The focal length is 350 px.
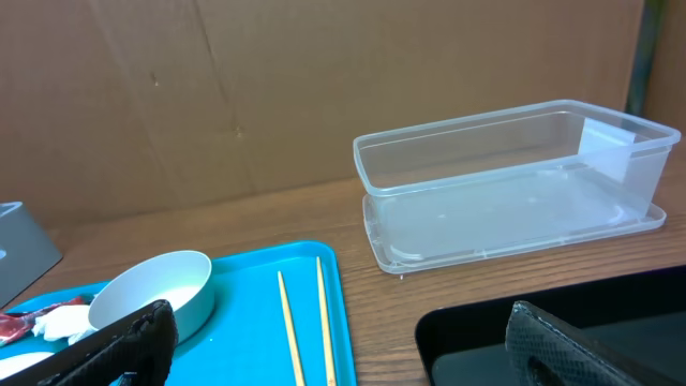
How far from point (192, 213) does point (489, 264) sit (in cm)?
49.5

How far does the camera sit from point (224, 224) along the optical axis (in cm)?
56.2

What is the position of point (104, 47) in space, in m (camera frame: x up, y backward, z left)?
(0.218, -0.522, 0.357)

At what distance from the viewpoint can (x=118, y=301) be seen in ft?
1.20

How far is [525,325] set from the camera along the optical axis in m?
0.09

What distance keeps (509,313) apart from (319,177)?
42.2cm

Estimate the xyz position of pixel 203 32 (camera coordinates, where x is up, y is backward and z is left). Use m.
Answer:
(0.239, -0.519, 0.206)

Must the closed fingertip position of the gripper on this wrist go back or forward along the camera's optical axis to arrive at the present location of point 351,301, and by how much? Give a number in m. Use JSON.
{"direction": "forward", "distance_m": 0.263}

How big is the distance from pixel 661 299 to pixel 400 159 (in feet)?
1.01

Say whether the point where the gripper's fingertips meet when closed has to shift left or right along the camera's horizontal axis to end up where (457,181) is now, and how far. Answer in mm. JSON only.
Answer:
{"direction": "right", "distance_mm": 112}

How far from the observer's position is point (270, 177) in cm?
63.3

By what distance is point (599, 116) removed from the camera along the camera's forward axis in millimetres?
435

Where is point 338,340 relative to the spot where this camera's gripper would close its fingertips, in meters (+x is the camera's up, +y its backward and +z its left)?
(-0.097, -0.212, 0.001)

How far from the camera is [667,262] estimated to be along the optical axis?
32.8cm

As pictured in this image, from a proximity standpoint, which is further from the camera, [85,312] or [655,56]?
[655,56]

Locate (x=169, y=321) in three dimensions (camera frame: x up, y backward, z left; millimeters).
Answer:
(-35, -93, 46)

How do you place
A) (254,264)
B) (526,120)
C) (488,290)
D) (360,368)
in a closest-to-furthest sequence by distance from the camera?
(360,368) → (488,290) → (254,264) → (526,120)

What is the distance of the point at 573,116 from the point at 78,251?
30.81 inches

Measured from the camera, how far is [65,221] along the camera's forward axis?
65.8cm

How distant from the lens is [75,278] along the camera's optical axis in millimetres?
490

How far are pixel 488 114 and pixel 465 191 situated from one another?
20.3cm

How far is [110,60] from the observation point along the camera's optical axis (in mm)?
531

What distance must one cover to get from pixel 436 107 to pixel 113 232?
60.5 cm

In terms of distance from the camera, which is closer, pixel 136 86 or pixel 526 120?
pixel 526 120

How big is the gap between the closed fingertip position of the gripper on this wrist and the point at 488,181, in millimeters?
281

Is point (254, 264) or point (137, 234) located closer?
point (254, 264)

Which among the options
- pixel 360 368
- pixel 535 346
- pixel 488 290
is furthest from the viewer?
pixel 488 290
